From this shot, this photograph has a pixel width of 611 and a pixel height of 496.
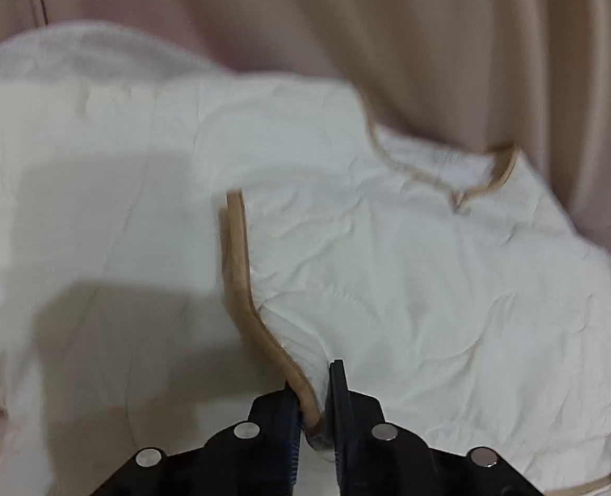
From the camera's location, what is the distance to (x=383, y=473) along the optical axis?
0.211 ft

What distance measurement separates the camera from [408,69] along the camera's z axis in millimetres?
212

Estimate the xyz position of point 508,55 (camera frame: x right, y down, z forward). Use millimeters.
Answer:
(151, -153, 178)

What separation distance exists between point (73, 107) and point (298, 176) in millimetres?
173

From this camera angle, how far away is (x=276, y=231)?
0.594 feet

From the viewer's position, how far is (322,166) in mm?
219

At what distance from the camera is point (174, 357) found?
0.14 meters

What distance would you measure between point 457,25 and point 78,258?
285 millimetres

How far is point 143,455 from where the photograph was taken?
63mm

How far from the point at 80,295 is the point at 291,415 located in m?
0.13

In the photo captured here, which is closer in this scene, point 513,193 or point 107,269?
point 107,269

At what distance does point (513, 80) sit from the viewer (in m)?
0.19

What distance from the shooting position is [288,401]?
95 millimetres

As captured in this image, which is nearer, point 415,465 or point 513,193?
point 415,465

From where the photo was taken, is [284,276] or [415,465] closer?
[415,465]

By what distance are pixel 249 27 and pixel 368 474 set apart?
10.56 inches

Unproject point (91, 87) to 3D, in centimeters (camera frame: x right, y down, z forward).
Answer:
(-15.5, -12.3, 17.6)

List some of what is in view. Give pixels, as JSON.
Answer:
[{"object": "large white quilted garment", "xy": [422, 268]}]
